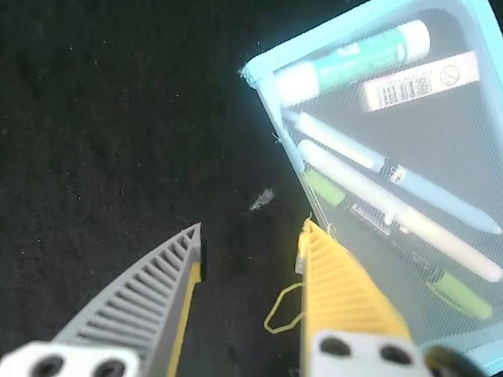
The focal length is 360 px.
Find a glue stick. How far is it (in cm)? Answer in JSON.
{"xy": [354, 60], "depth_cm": 19.1}
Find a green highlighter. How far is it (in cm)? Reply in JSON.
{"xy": [459, 294], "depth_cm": 20.3}
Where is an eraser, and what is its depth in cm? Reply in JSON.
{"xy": [420, 80], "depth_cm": 19.2}
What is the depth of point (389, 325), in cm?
8.6
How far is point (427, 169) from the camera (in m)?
0.199
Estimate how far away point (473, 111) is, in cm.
19.4
